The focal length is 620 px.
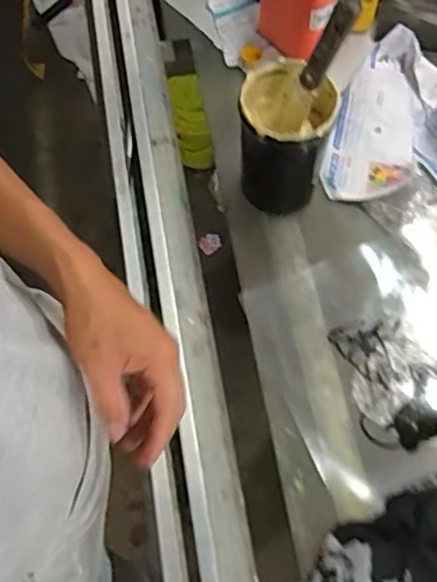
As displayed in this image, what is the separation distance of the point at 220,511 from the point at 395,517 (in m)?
0.17

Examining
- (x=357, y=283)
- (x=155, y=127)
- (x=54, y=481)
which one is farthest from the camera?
(x=155, y=127)

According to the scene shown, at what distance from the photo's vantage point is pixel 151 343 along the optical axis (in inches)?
18.11

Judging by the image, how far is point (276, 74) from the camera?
0.63 m

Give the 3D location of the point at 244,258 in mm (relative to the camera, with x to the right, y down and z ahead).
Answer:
(30, -38, 713)

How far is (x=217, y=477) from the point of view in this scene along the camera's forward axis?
636 millimetres

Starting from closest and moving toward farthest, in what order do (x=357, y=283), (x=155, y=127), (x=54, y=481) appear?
(x=54, y=481), (x=357, y=283), (x=155, y=127)

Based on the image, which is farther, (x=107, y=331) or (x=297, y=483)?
(x=297, y=483)

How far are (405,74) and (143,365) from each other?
57.6 centimetres

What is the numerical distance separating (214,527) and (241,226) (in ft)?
1.07

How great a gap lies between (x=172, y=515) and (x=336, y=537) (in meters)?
0.16

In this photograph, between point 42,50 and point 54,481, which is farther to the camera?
point 42,50

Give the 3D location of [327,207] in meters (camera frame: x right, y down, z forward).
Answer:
(0.132, -0.101, 0.738)

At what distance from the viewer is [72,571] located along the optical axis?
558 mm

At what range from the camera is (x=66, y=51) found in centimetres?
152.5

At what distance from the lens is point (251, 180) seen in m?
0.73

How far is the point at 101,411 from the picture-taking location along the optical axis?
468 mm

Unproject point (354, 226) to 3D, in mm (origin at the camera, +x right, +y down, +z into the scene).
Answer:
(162, -76, 725)

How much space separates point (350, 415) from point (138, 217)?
0.33m

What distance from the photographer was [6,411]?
1.161 feet

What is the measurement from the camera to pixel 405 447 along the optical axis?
643 millimetres

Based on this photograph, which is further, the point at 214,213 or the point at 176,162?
the point at 214,213

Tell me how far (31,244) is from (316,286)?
34.5 cm
